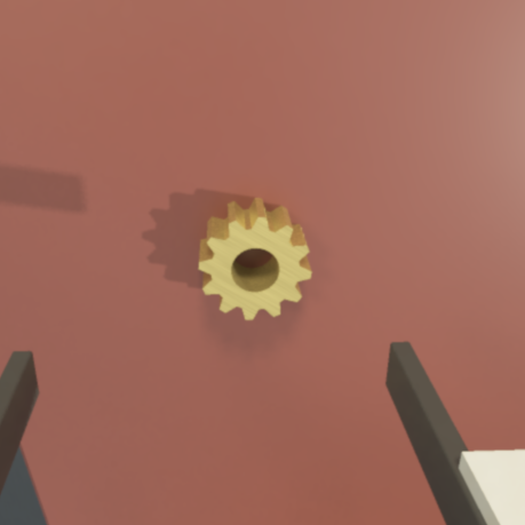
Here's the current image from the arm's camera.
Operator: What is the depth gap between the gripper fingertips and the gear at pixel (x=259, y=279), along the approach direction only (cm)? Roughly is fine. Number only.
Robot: 7
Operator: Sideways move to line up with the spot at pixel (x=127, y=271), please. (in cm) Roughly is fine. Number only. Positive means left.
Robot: +3
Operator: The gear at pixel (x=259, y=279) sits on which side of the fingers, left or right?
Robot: right
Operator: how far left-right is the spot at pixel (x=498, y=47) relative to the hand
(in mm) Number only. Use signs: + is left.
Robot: -88
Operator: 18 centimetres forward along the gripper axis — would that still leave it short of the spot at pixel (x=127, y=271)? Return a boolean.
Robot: False
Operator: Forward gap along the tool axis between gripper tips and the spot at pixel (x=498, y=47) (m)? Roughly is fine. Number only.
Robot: 0.08
